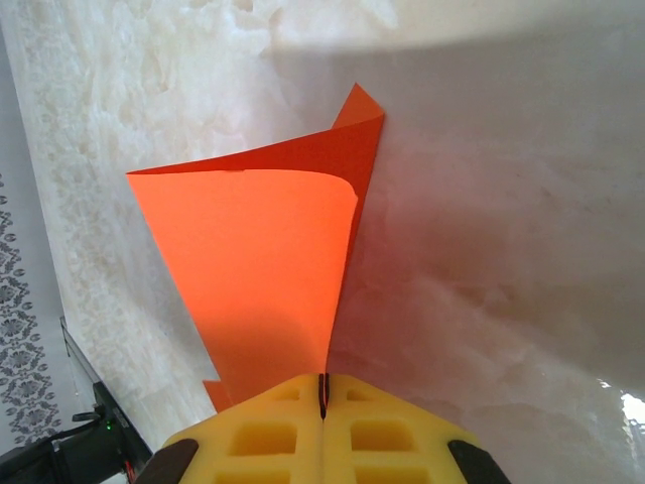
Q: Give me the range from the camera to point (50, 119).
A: 428 millimetres.
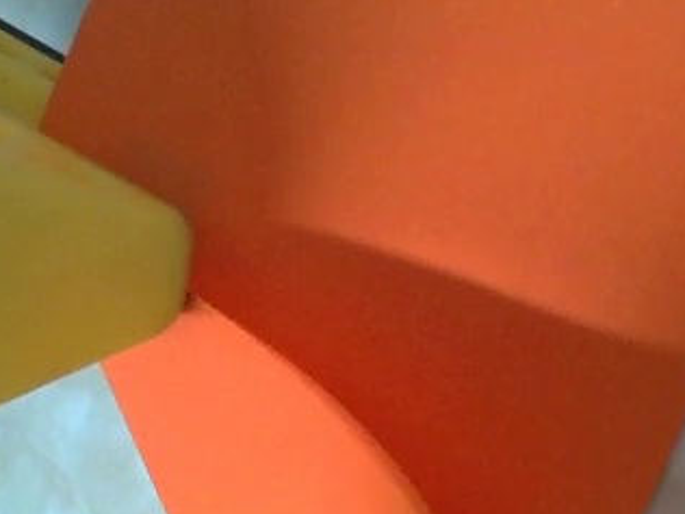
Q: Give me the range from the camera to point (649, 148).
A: 105 millimetres.
